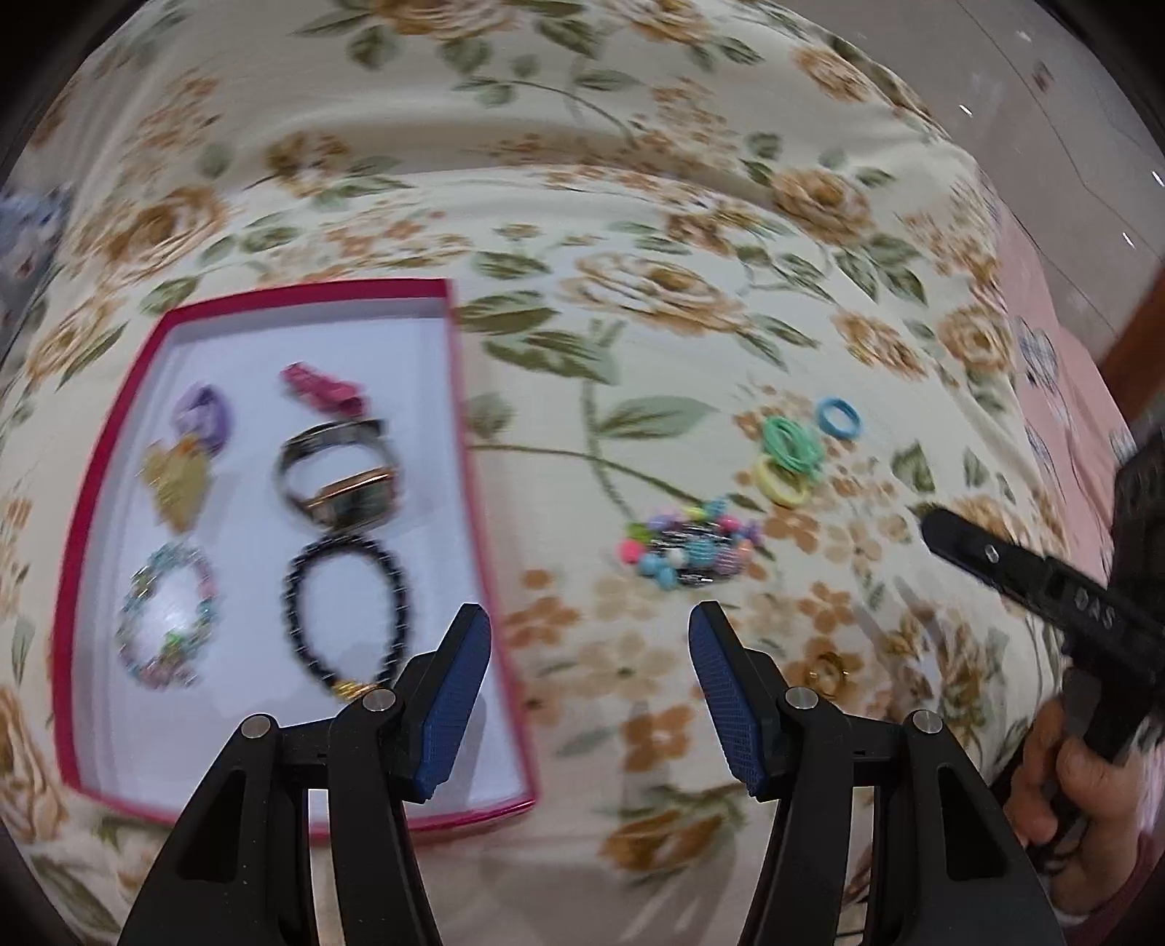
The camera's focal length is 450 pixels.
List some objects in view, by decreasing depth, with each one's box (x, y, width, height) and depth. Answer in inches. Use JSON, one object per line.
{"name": "blue hair tie", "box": [816, 397, 46, 43], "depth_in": 11.5}
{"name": "green hair tie", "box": [762, 416, 62, 64], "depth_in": 10.5}
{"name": "gold ring", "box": [752, 454, 58, 54], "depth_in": 9.9}
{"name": "colorful bead bracelet", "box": [619, 498, 142, 92], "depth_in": 7.9}
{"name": "pink hair clip", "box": [280, 362, 86, 57], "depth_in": 7.9}
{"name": "wristwatch", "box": [275, 419, 125, 113], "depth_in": 6.8}

